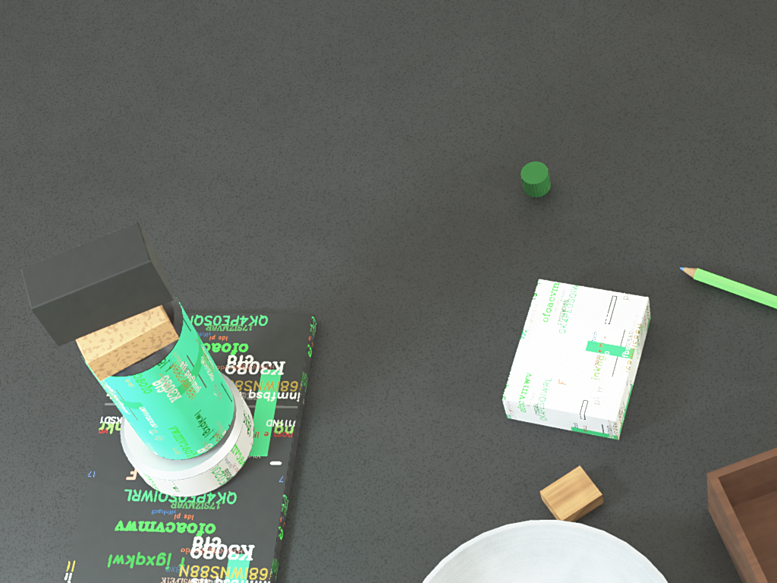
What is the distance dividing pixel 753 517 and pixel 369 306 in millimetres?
305

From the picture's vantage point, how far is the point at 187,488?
1032 mm

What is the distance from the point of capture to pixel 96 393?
3.661ft

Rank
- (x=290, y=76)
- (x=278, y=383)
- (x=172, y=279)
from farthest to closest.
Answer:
(x=290, y=76) → (x=172, y=279) → (x=278, y=383)

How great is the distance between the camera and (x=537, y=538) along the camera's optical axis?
95.9cm

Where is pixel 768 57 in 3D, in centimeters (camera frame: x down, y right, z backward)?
(-17.2, 28.0, -115.9)

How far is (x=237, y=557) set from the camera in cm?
101.8

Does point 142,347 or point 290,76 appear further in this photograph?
point 290,76

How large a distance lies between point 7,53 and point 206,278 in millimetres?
307

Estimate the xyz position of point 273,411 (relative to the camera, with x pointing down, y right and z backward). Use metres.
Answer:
(0.082, -0.078, -1.070)

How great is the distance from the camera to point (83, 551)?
1041 mm

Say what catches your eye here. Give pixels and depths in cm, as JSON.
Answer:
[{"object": "box", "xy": [577, 358], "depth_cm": 102.5}]

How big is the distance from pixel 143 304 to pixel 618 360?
1.029 feet

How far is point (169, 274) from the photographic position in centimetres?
115.9

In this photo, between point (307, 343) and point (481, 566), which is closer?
point (481, 566)

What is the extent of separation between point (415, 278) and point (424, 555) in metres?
0.209

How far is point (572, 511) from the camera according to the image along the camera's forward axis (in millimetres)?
988

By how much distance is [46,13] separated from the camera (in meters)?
1.326
